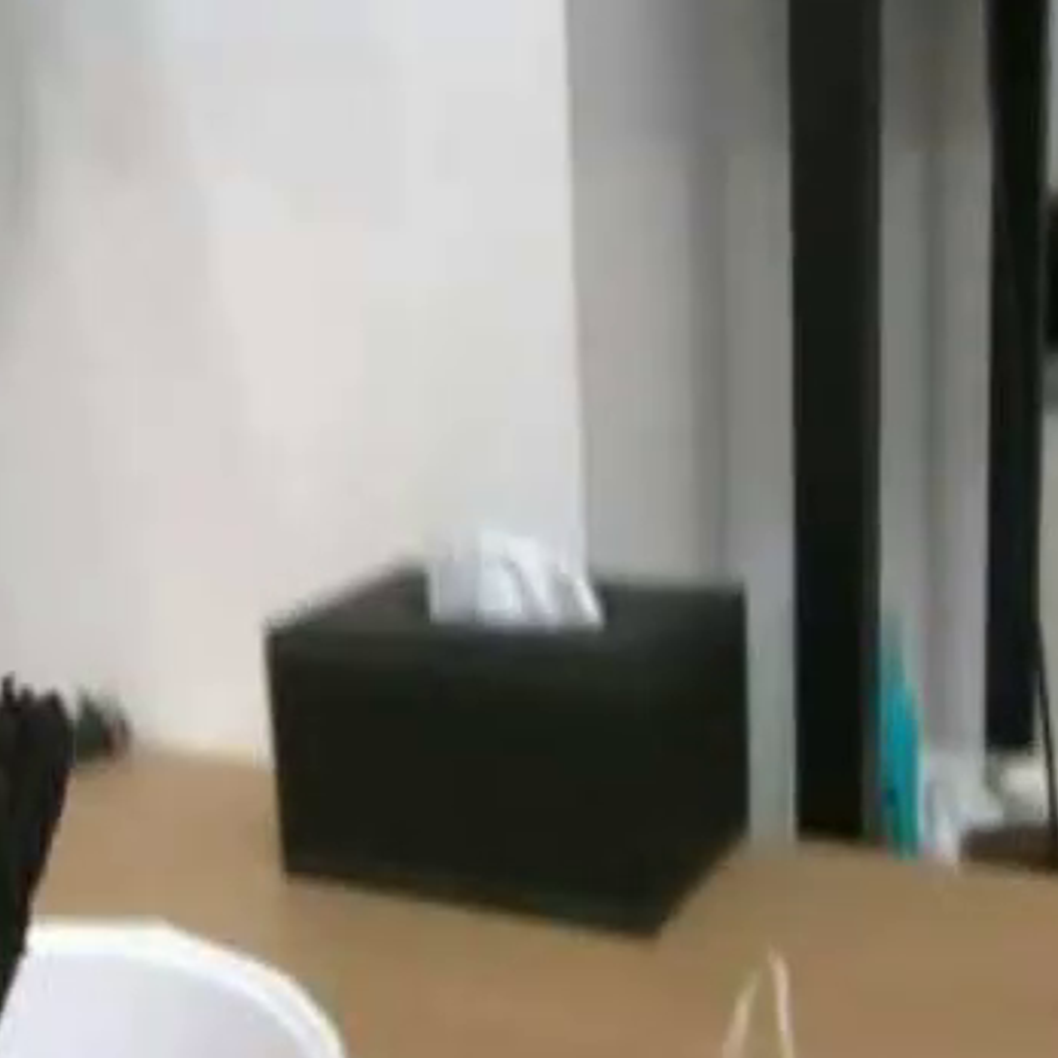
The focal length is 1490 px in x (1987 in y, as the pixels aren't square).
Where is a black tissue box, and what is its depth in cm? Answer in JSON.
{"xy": [519, 769], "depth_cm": 65.8}
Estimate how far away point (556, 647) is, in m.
0.650
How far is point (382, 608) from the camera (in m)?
0.738
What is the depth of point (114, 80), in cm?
85.0
